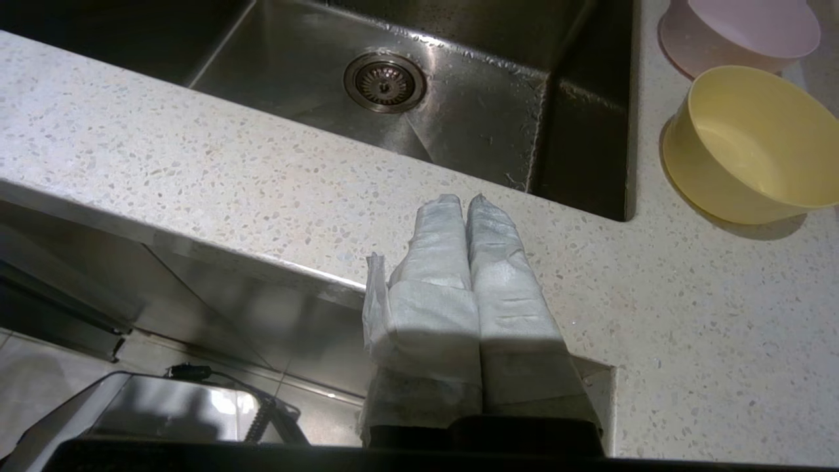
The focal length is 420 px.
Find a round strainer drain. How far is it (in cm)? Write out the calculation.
Pixel: (383, 77)
Edges: (344, 82), (424, 82)
Size in the image = 424 - 344 = 80 px
Actual size ~ 11.4 cm
Depth = focal length * actual size / size in the image = 420 * 11.4 / 80 = 59.9 cm
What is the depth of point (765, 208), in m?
0.26
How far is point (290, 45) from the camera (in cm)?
60.8
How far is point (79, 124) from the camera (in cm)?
25.8
